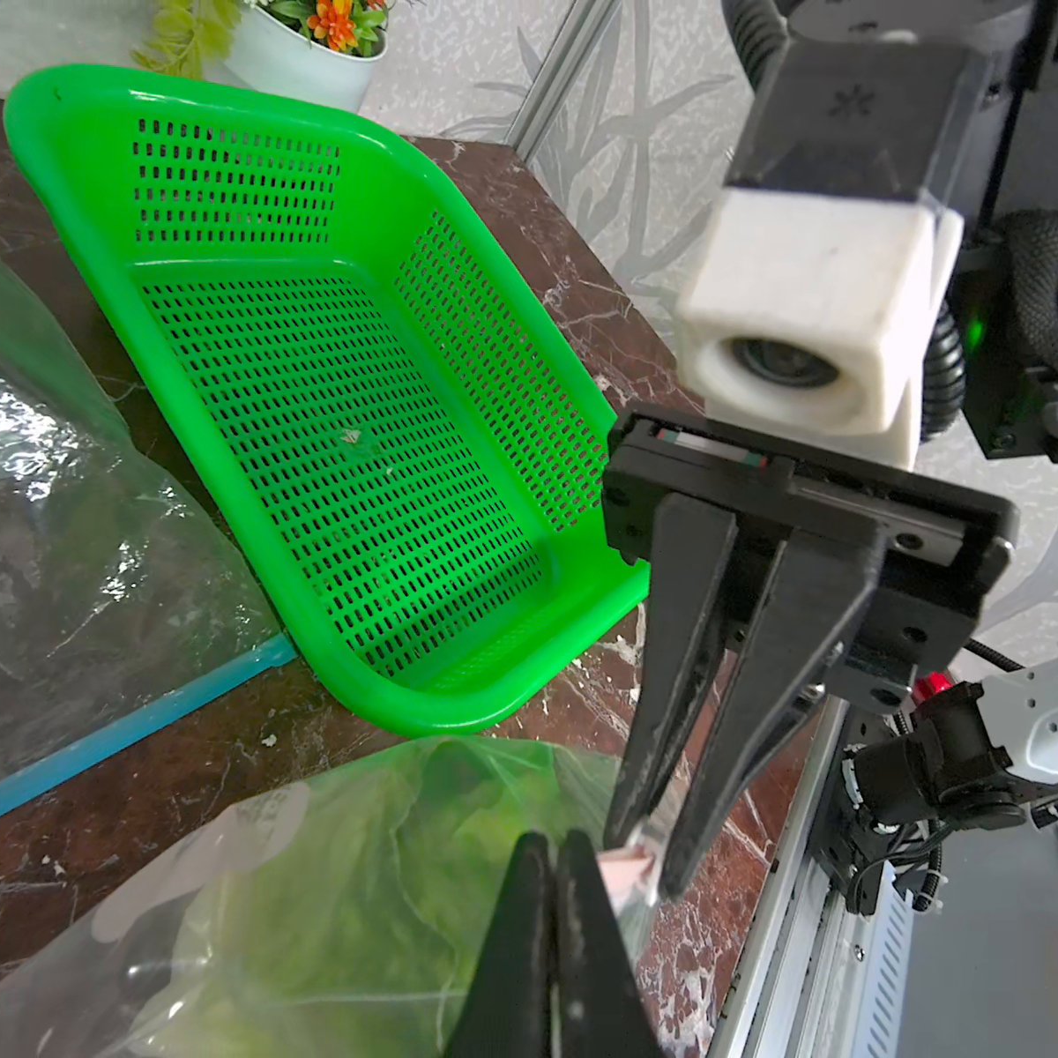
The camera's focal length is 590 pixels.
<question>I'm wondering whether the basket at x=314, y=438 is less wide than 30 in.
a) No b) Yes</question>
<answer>b) Yes</answer>
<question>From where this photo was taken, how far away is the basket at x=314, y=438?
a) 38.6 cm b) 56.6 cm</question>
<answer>a) 38.6 cm</answer>
